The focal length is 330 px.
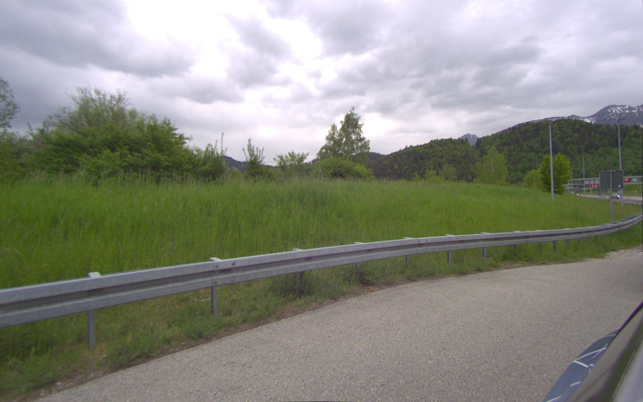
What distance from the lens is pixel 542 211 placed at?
51.1ft

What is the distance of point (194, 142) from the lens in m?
17.1

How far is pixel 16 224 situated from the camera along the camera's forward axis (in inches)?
203

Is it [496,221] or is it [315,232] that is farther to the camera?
[496,221]

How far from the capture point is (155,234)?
653 centimetres

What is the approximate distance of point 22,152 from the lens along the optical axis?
12.0 metres

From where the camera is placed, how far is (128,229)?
6.21 m

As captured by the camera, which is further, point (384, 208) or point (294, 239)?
point (384, 208)

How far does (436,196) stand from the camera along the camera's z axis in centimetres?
1617

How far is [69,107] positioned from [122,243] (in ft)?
30.4

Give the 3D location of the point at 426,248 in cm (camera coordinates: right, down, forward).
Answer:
(212, 96, 647)

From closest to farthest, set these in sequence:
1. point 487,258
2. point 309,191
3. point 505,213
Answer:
point 487,258, point 309,191, point 505,213

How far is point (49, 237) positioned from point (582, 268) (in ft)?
34.4

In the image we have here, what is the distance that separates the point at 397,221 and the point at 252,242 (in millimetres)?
5099

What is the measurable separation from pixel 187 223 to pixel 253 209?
1.75 metres

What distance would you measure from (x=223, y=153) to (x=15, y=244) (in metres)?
10.7

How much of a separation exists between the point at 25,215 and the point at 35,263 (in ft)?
5.99

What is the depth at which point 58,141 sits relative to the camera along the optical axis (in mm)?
11032

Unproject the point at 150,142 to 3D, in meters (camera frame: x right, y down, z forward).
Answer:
(-6.32, -2.00, 12.62)

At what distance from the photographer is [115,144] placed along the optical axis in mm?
12167

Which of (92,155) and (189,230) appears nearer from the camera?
(189,230)

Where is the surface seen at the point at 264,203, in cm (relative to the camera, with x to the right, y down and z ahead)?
(-153, 17, 961)

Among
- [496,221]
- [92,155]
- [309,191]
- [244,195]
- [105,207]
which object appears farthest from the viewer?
[496,221]
